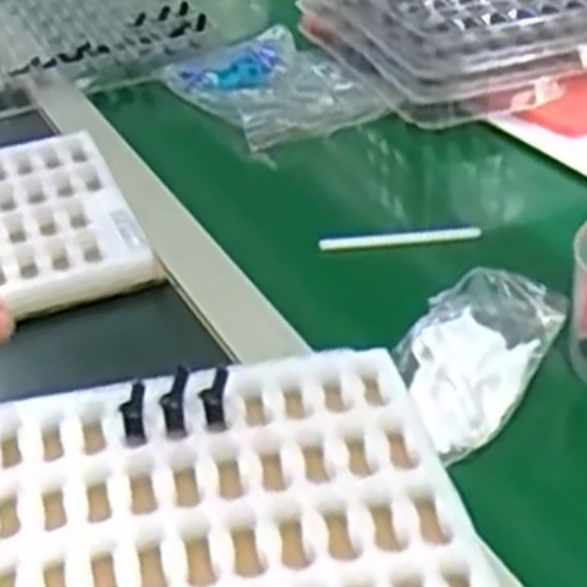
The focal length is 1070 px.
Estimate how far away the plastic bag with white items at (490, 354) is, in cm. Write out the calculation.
Edge pixels: (563, 294), (443, 462)
True span ≈ 11.1 cm
Span in pixels = √((563 - 443)² + (462 - 294)²) = 206 px
Depth = focal length · true span / span in pixels = 1070 · 11.1 / 206 = 57.7 cm
